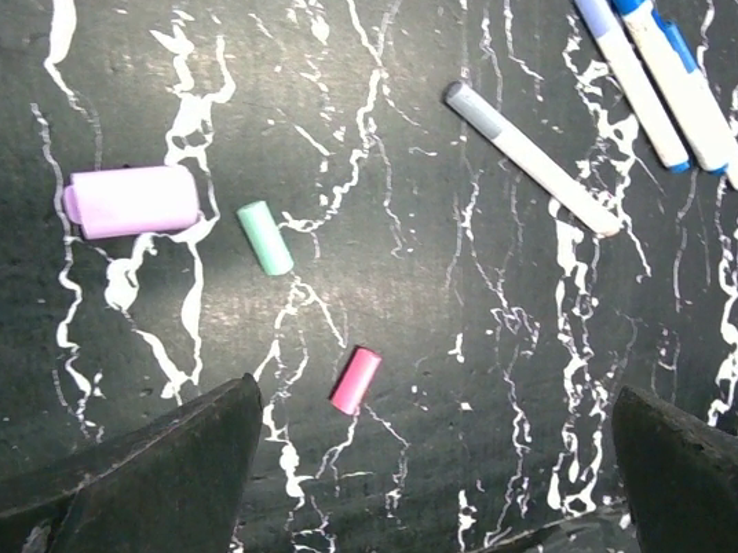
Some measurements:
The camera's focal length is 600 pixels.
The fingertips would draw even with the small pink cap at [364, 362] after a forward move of 85mm.
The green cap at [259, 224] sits 135mm from the gripper's fingertips.
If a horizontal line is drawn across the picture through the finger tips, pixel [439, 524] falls below it.
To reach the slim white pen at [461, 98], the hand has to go right.
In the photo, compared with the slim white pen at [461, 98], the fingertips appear lower.
